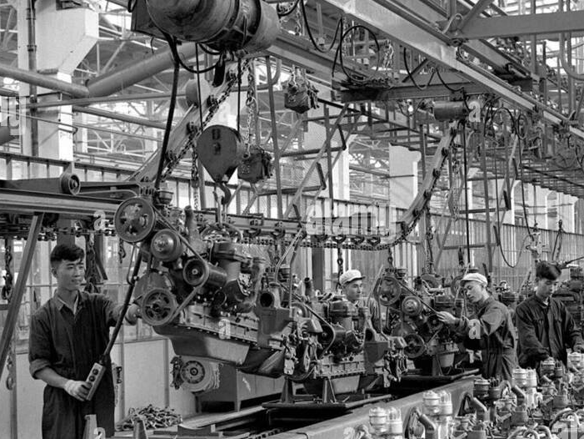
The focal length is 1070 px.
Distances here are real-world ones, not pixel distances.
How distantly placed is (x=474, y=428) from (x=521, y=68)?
4432 mm

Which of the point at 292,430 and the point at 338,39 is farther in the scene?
the point at 338,39

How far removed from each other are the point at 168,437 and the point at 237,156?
1310 mm

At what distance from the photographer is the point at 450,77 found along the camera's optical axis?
8165mm

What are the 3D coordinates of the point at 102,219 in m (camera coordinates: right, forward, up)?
(-1.44, 8.24, -0.01)

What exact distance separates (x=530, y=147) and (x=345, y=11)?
7855 millimetres

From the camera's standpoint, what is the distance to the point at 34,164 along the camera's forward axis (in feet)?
41.1

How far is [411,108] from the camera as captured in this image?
504 inches

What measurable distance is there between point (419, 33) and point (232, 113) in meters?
8.10

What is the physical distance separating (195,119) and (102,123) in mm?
22615

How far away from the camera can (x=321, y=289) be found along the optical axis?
13858 mm

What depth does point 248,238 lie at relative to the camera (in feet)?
22.6

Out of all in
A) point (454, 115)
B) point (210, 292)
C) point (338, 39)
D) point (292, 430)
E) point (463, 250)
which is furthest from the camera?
point (463, 250)

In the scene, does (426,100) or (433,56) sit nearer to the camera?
(433,56)

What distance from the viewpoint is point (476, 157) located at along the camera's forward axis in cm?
1161

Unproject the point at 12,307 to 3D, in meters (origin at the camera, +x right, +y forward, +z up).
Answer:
(-1.47, 5.70, -0.46)

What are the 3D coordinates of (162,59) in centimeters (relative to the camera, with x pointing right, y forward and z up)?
(-134, 1125, 165)

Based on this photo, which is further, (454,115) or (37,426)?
(37,426)

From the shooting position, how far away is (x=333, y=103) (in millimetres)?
8324

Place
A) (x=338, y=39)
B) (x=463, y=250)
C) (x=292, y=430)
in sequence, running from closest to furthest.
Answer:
(x=292, y=430) → (x=338, y=39) → (x=463, y=250)

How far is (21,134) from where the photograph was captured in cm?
1323

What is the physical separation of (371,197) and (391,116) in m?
22.3

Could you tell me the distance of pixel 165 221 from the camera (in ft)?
15.0
